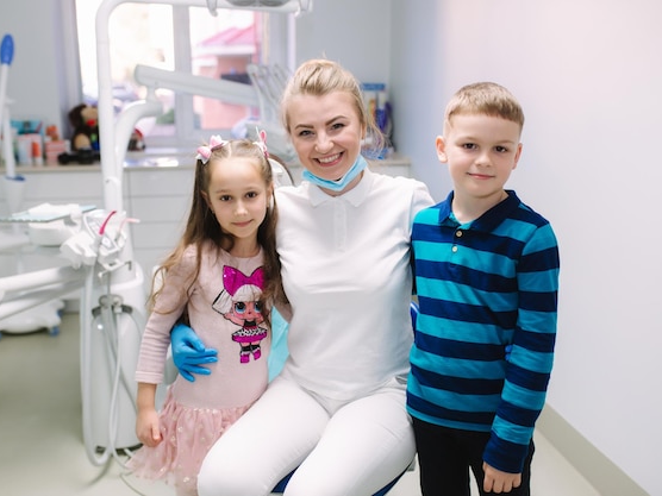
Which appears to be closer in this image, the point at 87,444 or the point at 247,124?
the point at 87,444

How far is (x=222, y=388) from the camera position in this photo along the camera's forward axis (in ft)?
4.77

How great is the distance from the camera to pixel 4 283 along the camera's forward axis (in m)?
1.84

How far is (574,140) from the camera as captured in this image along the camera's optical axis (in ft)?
6.87

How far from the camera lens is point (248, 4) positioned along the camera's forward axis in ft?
6.88

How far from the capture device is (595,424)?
2106 mm

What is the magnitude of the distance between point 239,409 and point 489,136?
738 millimetres

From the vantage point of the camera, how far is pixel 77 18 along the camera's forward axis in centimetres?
392

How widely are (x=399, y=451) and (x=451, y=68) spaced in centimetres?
205

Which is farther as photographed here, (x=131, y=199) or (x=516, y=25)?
(x=131, y=199)

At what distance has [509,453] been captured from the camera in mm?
1184

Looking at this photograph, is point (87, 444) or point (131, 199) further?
point (131, 199)

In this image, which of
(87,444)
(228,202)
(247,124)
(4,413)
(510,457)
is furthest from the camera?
(247,124)

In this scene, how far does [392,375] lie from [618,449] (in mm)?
910

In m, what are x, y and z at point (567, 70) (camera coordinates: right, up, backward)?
(0.69, 0.52, -2.10)

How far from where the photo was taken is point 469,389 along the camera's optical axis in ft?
4.11

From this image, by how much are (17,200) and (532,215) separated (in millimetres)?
2784

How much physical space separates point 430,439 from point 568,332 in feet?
3.47

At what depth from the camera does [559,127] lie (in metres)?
2.17

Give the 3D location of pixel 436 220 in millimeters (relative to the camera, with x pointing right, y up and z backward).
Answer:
(195, 51, -1322)

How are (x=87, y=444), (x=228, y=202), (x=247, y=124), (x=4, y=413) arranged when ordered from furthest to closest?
(x=247, y=124), (x=4, y=413), (x=87, y=444), (x=228, y=202)

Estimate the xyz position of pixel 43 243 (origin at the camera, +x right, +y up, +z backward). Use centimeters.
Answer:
(-84, 1, -206)

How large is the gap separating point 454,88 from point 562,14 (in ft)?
2.87
